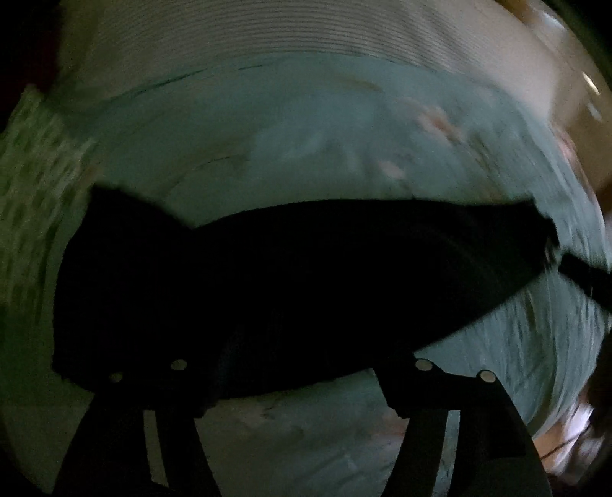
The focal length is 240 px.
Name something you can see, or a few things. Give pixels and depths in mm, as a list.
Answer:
- pale teal bedsheet [268, 153]: 272 mm

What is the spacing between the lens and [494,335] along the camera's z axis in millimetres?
203

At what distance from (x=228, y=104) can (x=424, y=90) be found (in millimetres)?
378

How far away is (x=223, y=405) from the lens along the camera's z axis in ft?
0.581

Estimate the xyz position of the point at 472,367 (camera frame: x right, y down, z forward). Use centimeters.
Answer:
(18.8, 12.5, 19.1)

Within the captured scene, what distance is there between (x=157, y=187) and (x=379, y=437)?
37.9cm

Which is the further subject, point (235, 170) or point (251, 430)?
point (235, 170)

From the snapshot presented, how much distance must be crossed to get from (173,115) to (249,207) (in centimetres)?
22.8

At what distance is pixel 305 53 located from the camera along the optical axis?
296 mm

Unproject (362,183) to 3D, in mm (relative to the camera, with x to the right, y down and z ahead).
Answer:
(70, -87, 270)

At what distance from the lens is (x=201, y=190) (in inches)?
10.01

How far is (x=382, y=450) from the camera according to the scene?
15.8 centimetres

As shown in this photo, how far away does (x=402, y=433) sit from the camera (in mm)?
165

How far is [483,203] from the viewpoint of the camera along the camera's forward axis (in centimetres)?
27.4

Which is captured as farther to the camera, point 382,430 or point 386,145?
point 386,145

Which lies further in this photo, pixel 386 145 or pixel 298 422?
pixel 386 145

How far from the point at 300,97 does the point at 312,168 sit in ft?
0.478

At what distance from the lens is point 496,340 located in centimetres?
20.1
